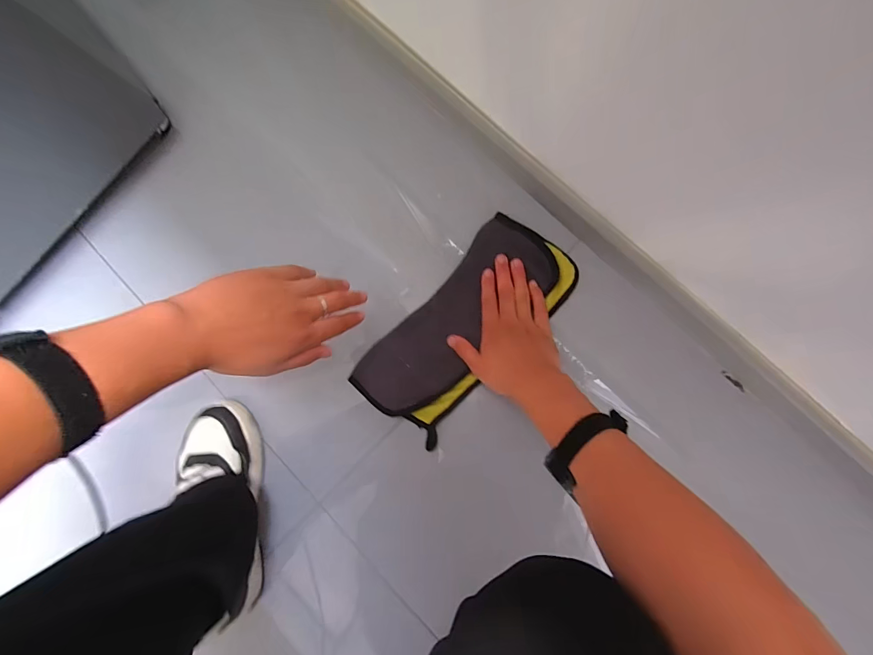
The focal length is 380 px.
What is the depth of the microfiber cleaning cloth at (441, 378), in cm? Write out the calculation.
Endpoints: (543, 237), (386, 414)
Actual size ≈ 32.2 cm
Size in pixels = √((543 - 386)² + (414 - 237)²) = 237 px
Depth = focal length · actual size / size in pixels = 380 · 32.2 / 237 = 51.6 cm
